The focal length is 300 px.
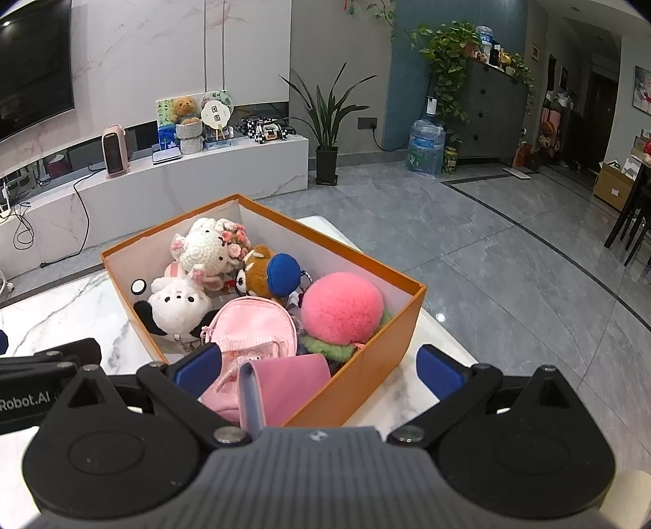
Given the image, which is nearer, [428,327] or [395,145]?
[428,327]

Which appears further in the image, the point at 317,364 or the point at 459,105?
the point at 459,105

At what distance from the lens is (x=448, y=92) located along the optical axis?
1.872 meters

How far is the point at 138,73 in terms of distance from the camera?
1.082 m

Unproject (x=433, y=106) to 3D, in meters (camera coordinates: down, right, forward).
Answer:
(-1.182, 0.799, 1.808)

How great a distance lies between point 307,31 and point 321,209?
1114 mm

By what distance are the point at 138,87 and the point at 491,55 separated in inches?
110.31

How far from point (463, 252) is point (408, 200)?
54.6 cm

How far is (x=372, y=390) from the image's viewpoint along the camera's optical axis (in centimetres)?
30.0

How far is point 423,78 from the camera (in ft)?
6.329

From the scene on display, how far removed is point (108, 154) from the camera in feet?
3.443

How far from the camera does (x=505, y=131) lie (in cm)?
229.6

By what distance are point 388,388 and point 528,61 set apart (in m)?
4.153

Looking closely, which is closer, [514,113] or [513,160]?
[514,113]

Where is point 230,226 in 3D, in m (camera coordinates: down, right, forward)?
(-0.059, -0.112, 0.367)

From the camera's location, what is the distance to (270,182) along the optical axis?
5.205 ft

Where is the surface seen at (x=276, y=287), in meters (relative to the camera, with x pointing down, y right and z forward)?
(0.014, -0.046, 0.324)

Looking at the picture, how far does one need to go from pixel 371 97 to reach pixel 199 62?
3.883ft

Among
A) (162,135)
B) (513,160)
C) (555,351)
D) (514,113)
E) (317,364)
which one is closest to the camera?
(317,364)

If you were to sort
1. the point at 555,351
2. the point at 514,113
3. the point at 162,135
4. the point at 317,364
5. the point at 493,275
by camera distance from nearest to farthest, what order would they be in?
the point at 317,364, the point at 555,351, the point at 493,275, the point at 162,135, the point at 514,113

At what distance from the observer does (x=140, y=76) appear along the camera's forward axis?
3.591ft

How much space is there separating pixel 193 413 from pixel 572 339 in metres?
1.308

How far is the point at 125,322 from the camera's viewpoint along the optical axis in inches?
14.37
